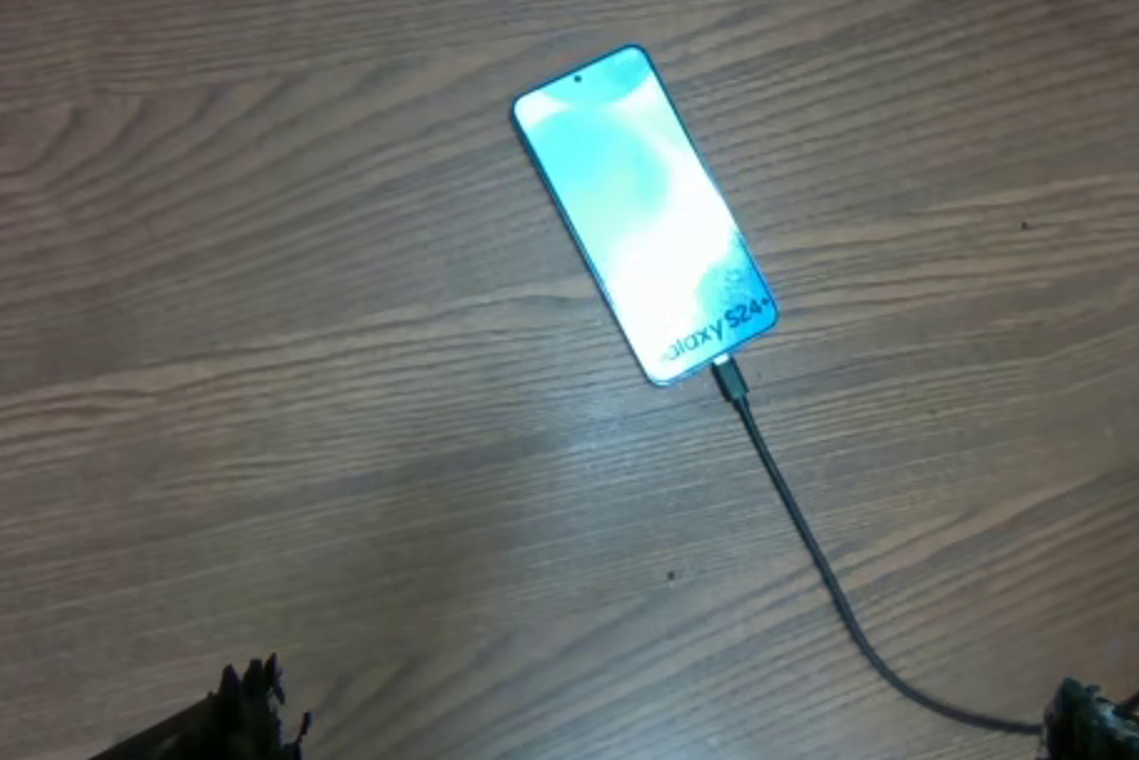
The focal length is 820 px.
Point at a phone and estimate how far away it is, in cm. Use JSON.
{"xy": [648, 216], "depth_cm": 40.3}
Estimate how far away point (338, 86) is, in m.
0.388
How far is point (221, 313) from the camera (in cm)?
37.9
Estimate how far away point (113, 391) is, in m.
0.372
